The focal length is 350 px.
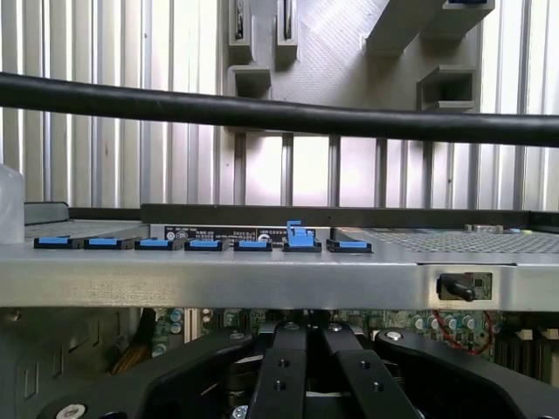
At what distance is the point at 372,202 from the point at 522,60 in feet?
0.578

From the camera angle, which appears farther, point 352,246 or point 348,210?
point 348,210

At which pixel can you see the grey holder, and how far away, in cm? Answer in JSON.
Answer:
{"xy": [341, 79], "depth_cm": 27.9}

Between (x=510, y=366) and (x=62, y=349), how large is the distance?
1.038 feet

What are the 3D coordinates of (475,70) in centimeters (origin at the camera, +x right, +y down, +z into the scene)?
(14.0, -10.2, 24.1)

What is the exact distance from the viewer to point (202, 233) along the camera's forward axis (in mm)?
271

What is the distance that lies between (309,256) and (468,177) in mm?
227

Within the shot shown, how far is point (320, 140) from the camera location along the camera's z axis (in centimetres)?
28.7

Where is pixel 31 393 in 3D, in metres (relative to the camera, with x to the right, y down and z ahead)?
(-0.109, 0.079, 0.150)

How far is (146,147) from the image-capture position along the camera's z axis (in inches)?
11.17

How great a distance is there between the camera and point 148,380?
8.3cm

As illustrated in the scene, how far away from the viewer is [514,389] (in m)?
0.077

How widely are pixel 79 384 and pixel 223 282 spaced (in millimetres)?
135

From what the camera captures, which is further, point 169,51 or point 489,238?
point 169,51

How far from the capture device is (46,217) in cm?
24.7

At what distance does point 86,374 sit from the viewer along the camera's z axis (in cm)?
19.4

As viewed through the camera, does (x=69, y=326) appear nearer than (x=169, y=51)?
Yes

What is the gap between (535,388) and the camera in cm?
7.8
